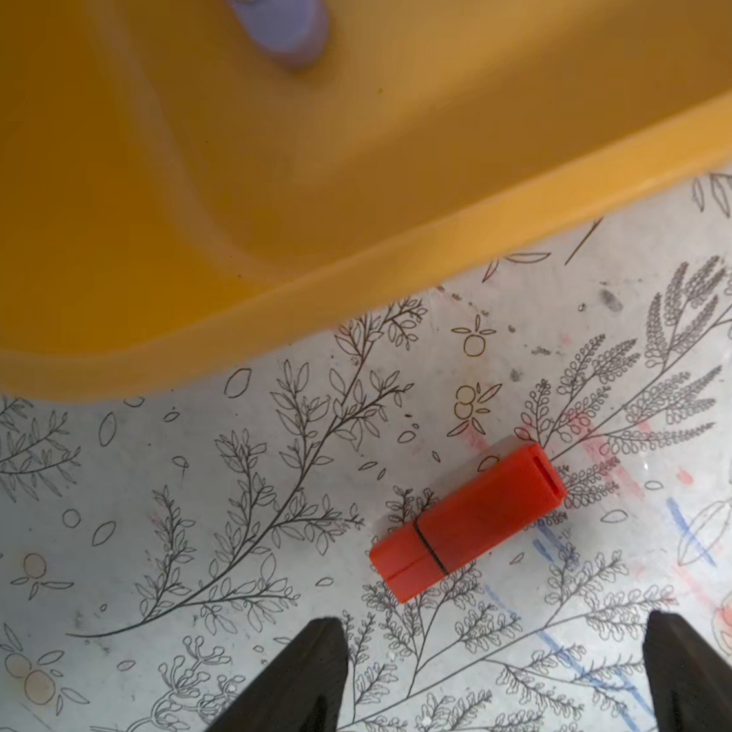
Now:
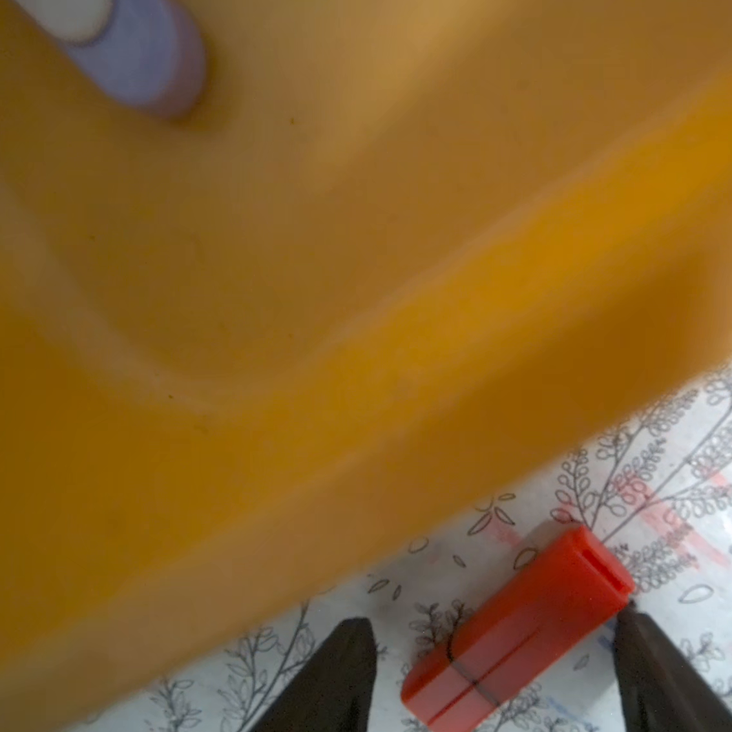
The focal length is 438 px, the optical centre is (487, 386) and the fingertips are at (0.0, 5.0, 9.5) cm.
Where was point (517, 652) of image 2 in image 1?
[468, 532]
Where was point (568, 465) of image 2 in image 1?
[534, 394]
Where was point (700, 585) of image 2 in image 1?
[618, 509]
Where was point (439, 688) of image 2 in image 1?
[401, 552]
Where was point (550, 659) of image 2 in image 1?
[491, 544]
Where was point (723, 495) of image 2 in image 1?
[646, 439]
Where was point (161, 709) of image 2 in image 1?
[161, 542]
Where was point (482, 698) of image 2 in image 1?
[433, 565]
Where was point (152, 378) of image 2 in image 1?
[228, 259]
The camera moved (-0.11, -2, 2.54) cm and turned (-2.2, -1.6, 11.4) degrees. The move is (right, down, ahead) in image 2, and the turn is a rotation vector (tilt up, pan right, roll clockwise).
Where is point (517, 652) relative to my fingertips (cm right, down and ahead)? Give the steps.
In image 1: (468, 532)
Lens distortion: small
Corrected for the turn = (468, 532) rotated by (2.2, 1.6, -11.4) degrees = (508, 513)
Shift in y = 513 - 652 = -139 px
Pixels from centre = 513 - 386 = 127 px
Depth = (focal length * move down - pixels from centre * move ahead) / shift = (438 * (-2) - 127 * 2.54) / (-139) = (-876 - 322.58) / (-139) = -1198.58 / (-139) = 8.6 cm
Right of the camera: about 0.6 cm
Down from the camera: about 4.9 cm
From the fingertips = (right, down, depth) - fingertips = (0.6, 4.9, 8.6) - (0.0, 5.0, 9.5) = (0.6, -0.1, -0.9) cm
Between the fingers? yes
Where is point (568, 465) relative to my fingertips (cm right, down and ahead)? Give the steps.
In image 1: (534, 394)
Lens distortion: small
Corrected for the turn = (534, 394) rotated by (2.2, 1.6, -11.4) degrees = (545, 367)
Shift in y = 367 - 465 = -98 px
Pixels from centre = 367 - 386 = -19 px
Depth = (focal length * move down - pixels from centre * move ahead) / shift = (438 * (-2) - (-19) * 2.54) / (-98) = (-876 - (-48.26)) / (-98) = -827.74 / (-98) = 8.4 cm
Right of the camera = (x - centre x) * depth / focal length = (568 - 487) * 8.4 / 438 = 1.6 cm
Down from the camera = (y - centre y) * depth / focal length = (465 - 386) * 8.4 / 438 = 1.5 cm
From the fingertips = (right, down, depth) - fingertips = (1.6, 1.5, 8.4) - (0.0, 5.0, 9.5) = (1.6, -3.5, -1.1) cm
Between the fingers? no
